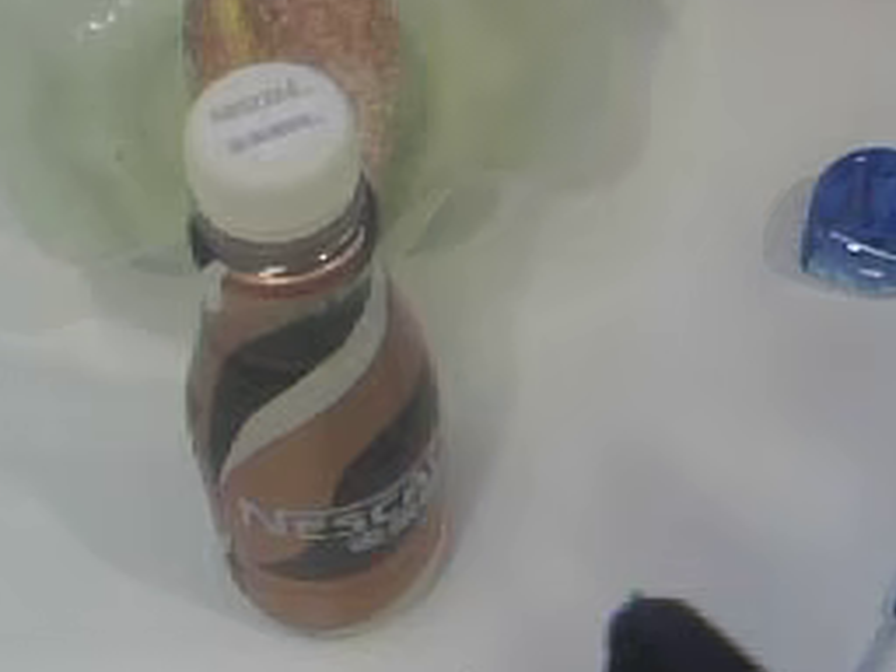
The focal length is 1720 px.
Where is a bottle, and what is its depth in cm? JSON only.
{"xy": [309, 379], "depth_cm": 34.5}
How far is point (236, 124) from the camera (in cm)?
31.2
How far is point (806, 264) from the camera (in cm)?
46.8
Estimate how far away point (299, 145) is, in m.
0.31
